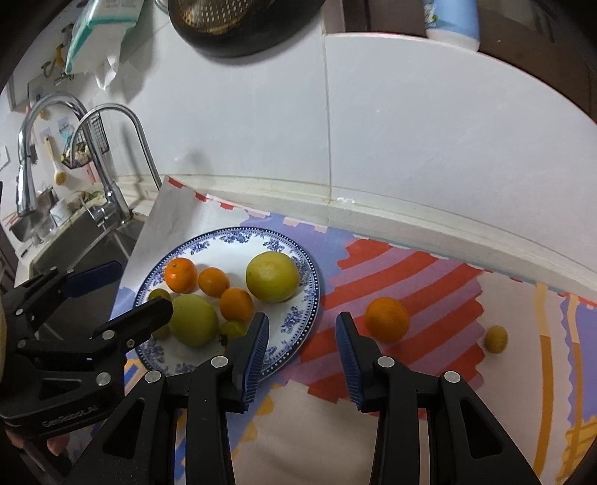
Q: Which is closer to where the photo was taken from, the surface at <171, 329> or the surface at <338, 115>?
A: The surface at <171, 329>.
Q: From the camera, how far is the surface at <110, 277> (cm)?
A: Maybe 13.7cm.
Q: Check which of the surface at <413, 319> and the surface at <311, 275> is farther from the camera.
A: The surface at <311, 275>.
